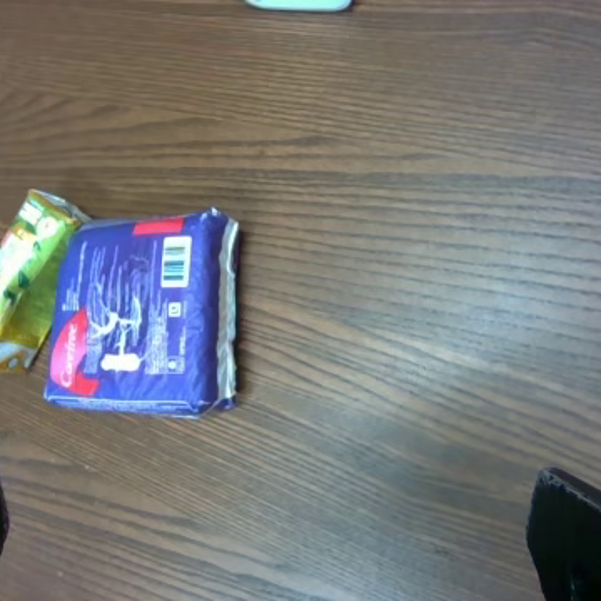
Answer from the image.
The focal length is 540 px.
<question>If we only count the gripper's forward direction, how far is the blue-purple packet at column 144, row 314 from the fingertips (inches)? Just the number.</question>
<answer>9</answer>
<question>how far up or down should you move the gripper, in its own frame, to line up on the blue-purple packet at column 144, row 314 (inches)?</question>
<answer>down by 3</answer>
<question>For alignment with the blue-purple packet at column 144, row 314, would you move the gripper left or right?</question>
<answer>left</answer>
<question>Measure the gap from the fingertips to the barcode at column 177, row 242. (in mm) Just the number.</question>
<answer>262</answer>
